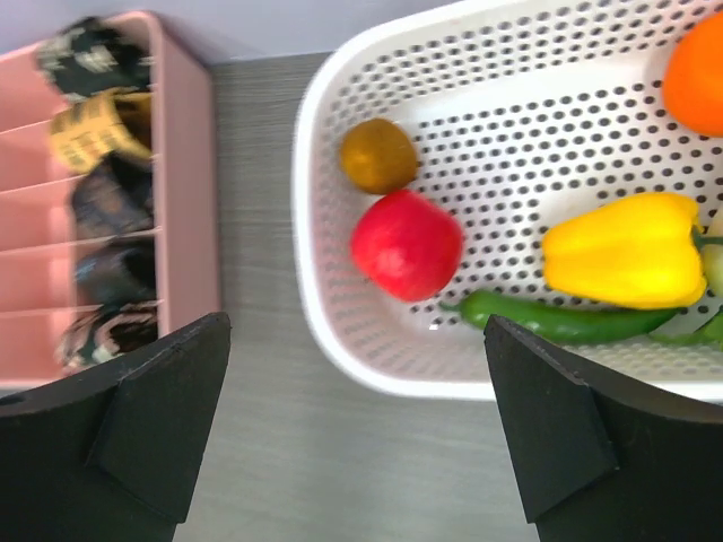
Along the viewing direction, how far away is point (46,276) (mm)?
approximately 476mm
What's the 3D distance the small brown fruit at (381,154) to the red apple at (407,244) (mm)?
approximately 69mm
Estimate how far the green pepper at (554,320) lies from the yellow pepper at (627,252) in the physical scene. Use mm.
approximately 66mm
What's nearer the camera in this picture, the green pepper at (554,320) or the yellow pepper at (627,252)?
the yellow pepper
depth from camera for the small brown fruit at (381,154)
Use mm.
approximately 306mm
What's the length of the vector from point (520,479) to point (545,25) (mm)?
approximately 281mm
